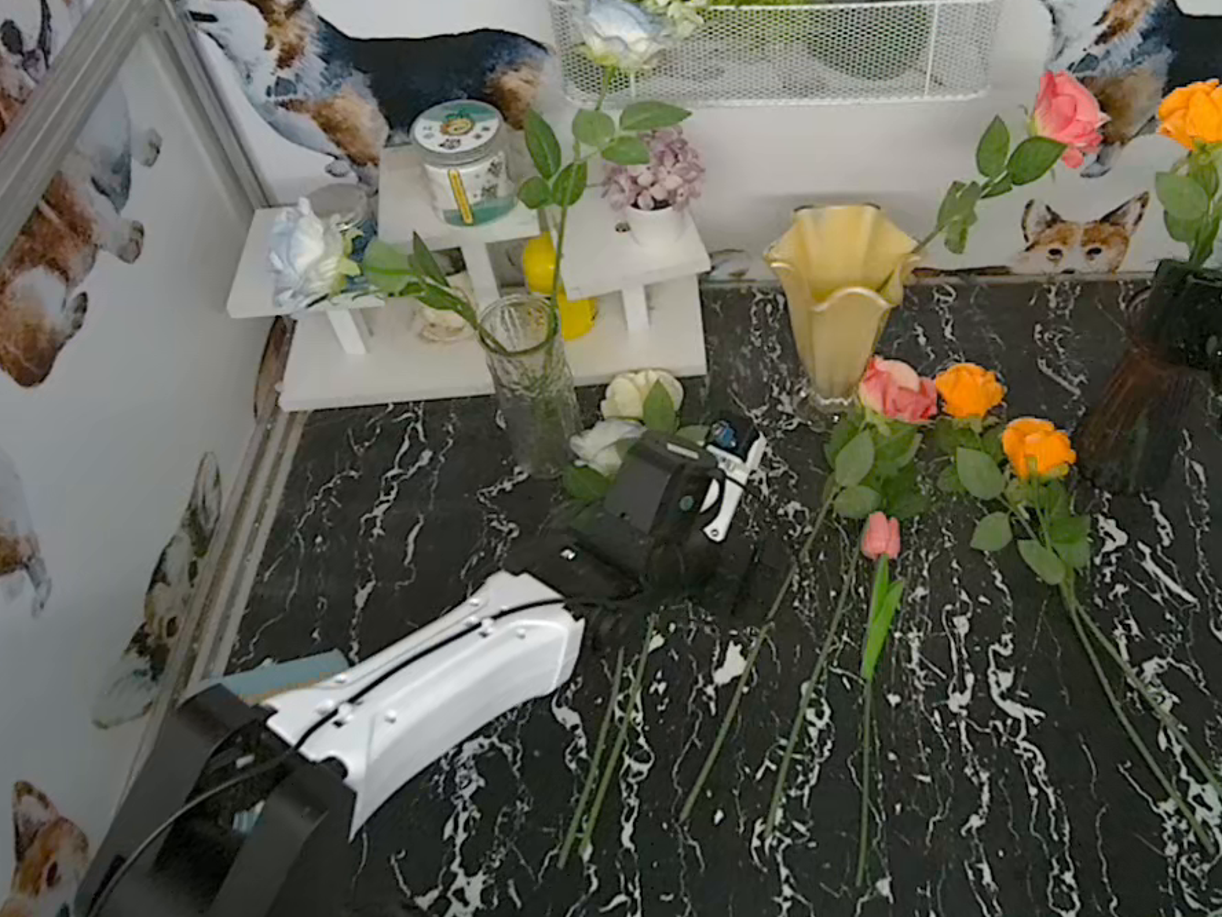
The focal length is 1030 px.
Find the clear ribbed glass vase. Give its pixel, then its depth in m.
(533, 380), 0.969 m
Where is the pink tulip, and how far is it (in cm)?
(882, 534), 98.8 cm
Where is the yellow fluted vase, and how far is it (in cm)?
(841, 271), 103.2 cm
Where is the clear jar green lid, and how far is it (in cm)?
(469, 176), 93.1 cm
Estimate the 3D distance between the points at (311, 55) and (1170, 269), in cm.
83.3
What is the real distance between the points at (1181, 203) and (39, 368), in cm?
94.6
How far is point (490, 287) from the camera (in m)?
1.106
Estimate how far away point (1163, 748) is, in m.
0.885
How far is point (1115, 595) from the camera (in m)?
0.977
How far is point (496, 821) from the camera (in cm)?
84.9
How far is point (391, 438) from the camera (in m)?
1.103
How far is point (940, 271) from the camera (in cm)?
128.8
